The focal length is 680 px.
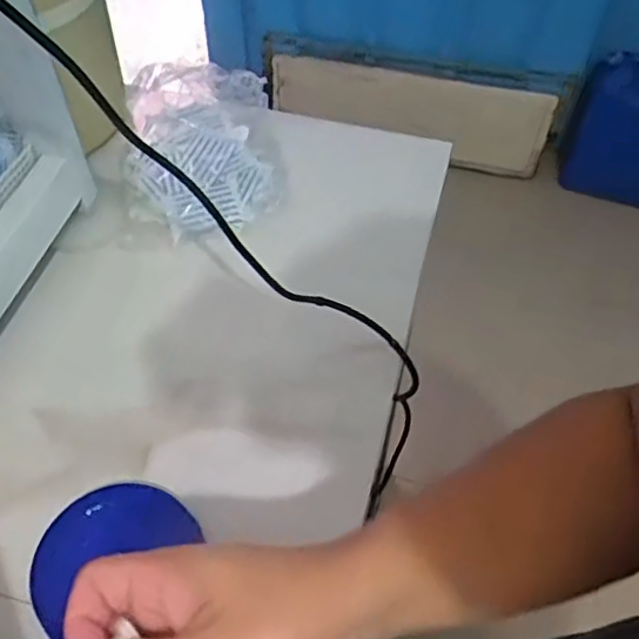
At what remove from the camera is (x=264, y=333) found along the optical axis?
2.054 feet

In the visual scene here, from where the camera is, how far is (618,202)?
1942 millimetres

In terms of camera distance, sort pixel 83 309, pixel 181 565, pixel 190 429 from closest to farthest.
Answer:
pixel 181 565
pixel 190 429
pixel 83 309

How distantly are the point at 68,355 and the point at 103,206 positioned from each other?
0.19m

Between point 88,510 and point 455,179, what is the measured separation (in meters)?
1.63

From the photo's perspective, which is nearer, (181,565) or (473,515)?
(181,565)

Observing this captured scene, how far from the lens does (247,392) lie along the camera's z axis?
0.60 meters

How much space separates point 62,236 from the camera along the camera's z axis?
703 millimetres

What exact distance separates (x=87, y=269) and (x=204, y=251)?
4.69 inches

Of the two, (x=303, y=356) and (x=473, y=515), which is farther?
(x=303, y=356)

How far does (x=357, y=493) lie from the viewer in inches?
21.78

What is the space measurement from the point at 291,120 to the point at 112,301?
30.8 cm

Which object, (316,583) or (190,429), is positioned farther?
(190,429)

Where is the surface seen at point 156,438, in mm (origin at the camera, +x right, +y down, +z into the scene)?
(-133, 97, 557)

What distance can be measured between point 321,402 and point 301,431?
0.03 meters

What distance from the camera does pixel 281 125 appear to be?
0.80 metres

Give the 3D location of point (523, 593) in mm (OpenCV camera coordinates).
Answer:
(108, 145, 361)

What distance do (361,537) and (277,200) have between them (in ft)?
1.51

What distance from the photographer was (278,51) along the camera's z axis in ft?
6.10

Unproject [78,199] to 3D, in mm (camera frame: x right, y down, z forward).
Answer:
(-245, -122, 694)

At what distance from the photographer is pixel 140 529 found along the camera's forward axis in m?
0.51

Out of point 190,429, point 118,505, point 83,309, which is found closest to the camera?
point 118,505

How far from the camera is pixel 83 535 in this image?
1.622 feet
